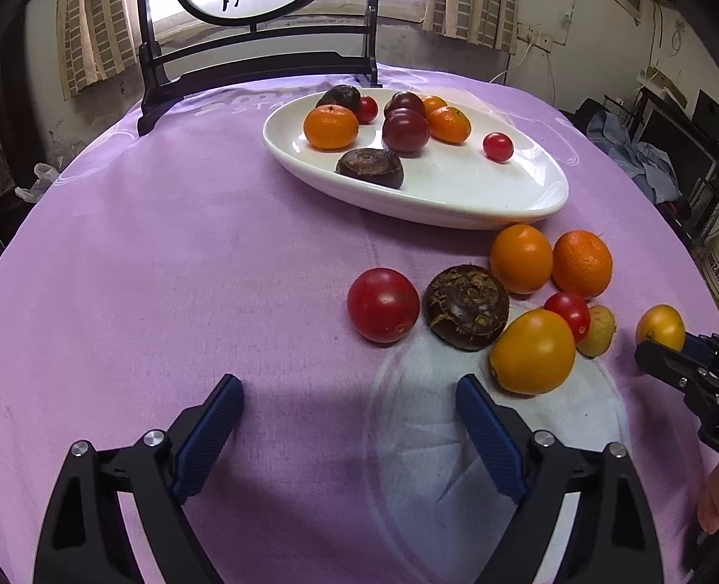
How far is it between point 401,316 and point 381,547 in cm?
9.4

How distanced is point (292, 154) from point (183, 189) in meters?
0.093

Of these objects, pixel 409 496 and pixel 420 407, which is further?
pixel 420 407

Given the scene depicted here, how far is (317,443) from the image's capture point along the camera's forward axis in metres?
0.103

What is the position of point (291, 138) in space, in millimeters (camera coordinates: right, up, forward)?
(-56, 130, 219)

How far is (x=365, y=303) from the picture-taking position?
11.5 cm

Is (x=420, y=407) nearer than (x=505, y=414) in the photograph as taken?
No

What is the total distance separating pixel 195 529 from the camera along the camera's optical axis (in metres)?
0.073

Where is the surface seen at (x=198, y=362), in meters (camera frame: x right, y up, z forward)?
(-0.074, -0.032, 0.117)

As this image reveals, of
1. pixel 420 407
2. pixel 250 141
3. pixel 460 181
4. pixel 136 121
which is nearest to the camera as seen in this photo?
pixel 420 407

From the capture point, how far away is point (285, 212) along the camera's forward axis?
7.10 inches

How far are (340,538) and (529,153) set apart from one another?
327 mm

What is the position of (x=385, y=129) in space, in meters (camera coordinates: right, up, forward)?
(0.021, 0.128, 0.207)

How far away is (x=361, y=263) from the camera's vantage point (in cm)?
15.7

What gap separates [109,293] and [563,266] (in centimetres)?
28.0

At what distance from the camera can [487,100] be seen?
1.232ft

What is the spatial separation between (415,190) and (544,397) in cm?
15.3

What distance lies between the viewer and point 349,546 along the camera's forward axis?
78 millimetres

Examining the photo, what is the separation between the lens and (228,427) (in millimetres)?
93

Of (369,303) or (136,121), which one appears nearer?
(369,303)

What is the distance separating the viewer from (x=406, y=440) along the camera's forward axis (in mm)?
106

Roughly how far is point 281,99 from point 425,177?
0.782 feet

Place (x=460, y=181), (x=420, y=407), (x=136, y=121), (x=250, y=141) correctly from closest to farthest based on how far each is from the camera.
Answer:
(x=420, y=407), (x=460, y=181), (x=250, y=141), (x=136, y=121)
